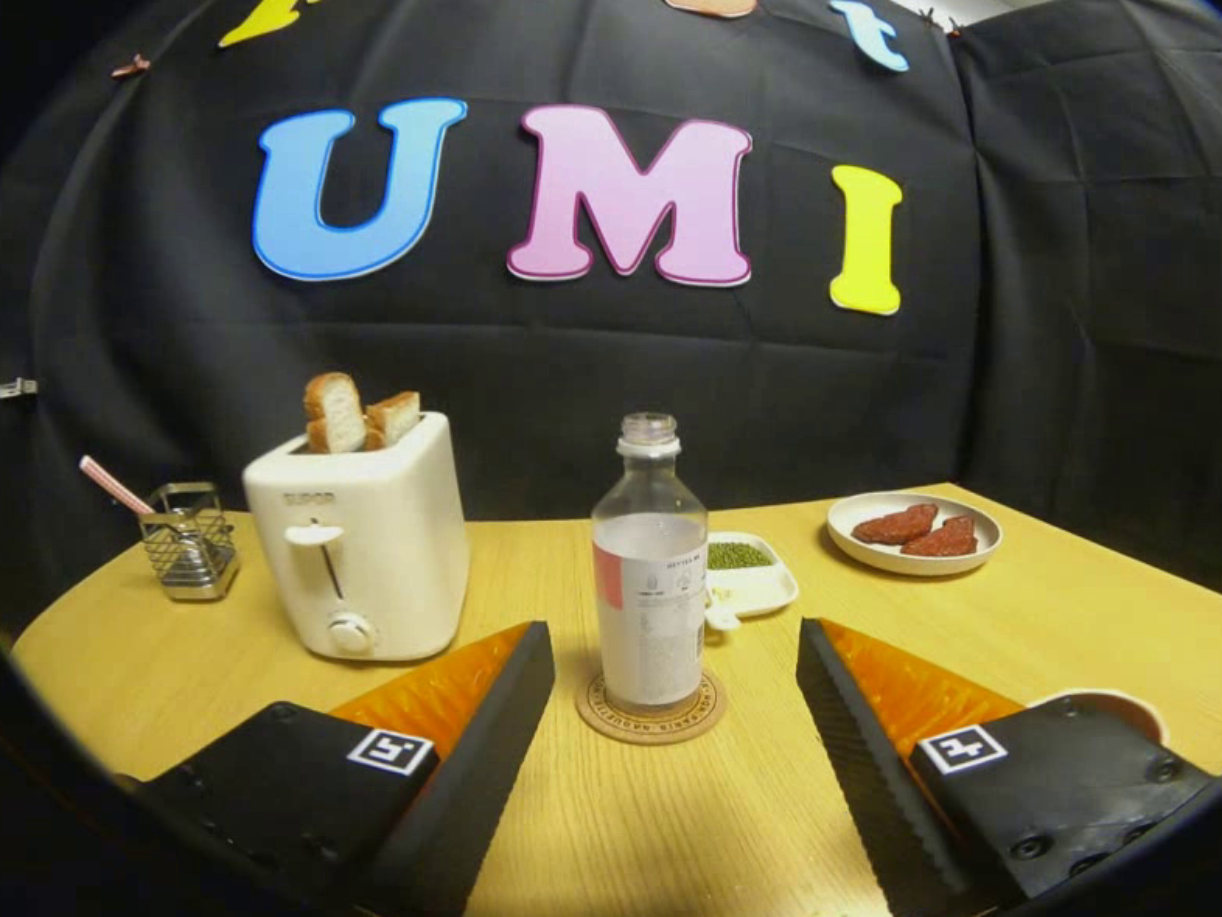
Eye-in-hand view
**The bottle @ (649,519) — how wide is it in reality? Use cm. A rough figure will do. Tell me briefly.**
5 centimeters, roughly.

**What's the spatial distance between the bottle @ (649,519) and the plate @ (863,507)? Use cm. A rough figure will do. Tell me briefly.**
approx 42 centimeters

